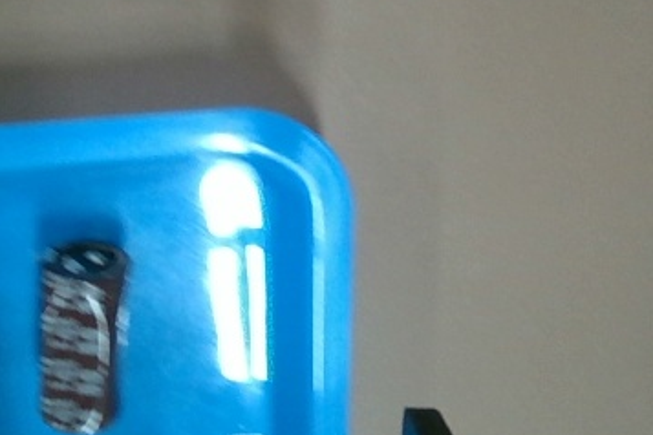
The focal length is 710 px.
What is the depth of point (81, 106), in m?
0.234
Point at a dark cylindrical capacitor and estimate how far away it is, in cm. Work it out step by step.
Position in the image: (83, 275)
Edges: (74, 431), (86, 242)
Size in pixels = sqrt((86 - 74)^2 + (431 - 242)^2) = 189 px
True size ≈ 6.5 cm
Depth = focal length * true size / size in pixels = 710 * 6.5 / 189 = 24.4 cm
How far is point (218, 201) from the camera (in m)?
0.250
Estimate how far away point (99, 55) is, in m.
0.228
